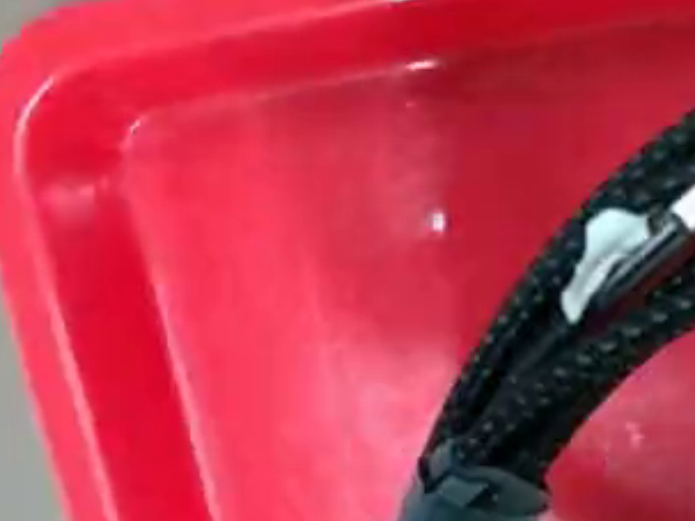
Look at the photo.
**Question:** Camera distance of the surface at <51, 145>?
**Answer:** The surface at <51, 145> sits about 0.224 metres away.

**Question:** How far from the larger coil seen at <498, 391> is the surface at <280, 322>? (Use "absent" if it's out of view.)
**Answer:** About 0.117 metres, straight-line.

